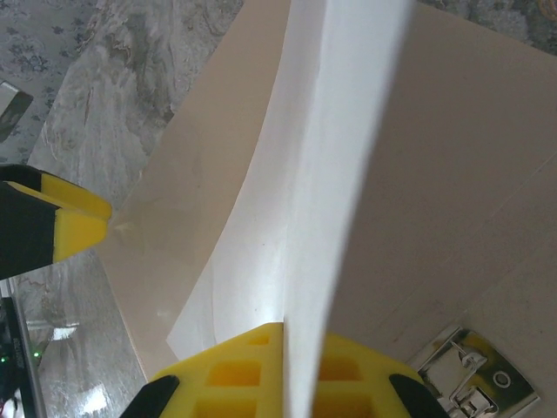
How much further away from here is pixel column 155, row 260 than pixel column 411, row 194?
The depth offset of pixel column 155, row 260 relative to pixel column 411, row 194 is 0.12 metres.
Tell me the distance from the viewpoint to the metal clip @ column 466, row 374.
The metal clip @ column 466, row 374 sits 0.14 metres from the camera.
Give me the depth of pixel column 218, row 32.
Pixel column 218, row 32 sits 0.28 metres from the camera.
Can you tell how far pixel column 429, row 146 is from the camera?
The range from the camera to pixel column 429, row 146 is 0.16 metres.
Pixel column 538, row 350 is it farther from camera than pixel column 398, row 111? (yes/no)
No.
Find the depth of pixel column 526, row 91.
The distance between the lens and pixel column 526, row 91 is 0.14 metres.
